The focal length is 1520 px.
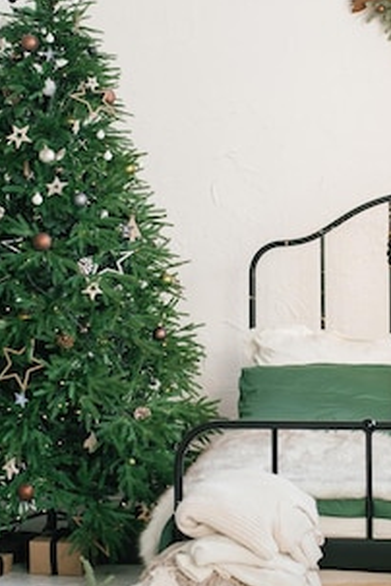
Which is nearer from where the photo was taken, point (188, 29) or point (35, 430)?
point (35, 430)

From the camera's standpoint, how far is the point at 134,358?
4.82 metres

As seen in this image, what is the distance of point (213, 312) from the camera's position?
18.1ft

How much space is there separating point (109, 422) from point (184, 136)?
4.22ft

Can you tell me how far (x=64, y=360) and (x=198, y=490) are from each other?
1.10 meters

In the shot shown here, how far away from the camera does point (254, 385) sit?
4.95 metres

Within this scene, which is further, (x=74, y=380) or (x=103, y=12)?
(x=103, y=12)

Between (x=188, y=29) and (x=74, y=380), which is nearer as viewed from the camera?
(x=74, y=380)

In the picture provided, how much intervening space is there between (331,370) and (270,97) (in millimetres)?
1102

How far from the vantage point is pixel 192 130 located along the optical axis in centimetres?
550

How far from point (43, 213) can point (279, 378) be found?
935mm

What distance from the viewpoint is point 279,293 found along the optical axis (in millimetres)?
5454

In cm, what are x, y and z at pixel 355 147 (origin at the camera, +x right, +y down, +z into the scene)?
(57, -52, 540)

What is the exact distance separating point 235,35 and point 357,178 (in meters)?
0.68

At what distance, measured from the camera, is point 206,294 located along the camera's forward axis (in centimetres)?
551

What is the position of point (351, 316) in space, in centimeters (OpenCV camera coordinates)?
(56, 8, 542)

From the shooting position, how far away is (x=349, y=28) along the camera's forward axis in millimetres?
5379

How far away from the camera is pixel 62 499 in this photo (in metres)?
4.69

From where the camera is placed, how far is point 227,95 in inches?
215

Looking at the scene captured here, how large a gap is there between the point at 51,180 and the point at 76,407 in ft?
2.33

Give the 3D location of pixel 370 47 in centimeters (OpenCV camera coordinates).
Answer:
(62, -88, 537)
